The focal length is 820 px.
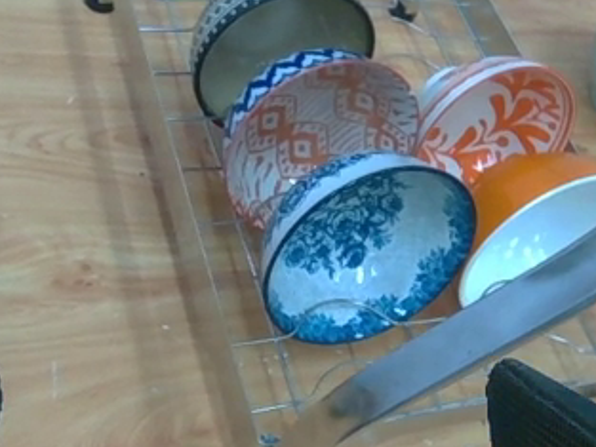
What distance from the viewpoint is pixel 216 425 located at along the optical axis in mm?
441

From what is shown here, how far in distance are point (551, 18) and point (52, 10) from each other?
46.7cm

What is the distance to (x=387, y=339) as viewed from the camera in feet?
1.69

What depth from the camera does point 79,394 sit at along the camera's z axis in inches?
16.68

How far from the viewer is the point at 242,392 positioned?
17.31 inches

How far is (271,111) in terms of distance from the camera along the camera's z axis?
0.44 m

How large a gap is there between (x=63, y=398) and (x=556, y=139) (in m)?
0.34

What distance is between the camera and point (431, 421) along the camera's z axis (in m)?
0.48

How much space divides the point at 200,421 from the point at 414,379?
6.96 inches

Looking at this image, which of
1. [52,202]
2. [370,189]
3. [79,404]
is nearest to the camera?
[79,404]

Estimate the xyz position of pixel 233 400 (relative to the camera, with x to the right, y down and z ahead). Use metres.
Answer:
(-0.036, 0.098, 0.449)

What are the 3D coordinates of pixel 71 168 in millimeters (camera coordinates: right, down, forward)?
(-142, -34, 508)

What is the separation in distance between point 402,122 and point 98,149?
19.3cm

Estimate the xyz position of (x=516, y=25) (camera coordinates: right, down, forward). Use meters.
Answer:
(0.197, -0.178, 0.771)

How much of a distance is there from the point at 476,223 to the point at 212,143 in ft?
0.66

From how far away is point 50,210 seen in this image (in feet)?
1.59

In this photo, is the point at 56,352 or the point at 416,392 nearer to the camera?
the point at 416,392

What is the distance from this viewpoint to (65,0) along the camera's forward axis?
1.933 feet

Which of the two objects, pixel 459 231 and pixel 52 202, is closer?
pixel 459 231

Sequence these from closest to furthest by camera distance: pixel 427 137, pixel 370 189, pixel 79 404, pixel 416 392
pixel 416 392 → pixel 79 404 → pixel 370 189 → pixel 427 137

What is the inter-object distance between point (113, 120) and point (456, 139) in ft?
0.74

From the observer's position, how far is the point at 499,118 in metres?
0.56
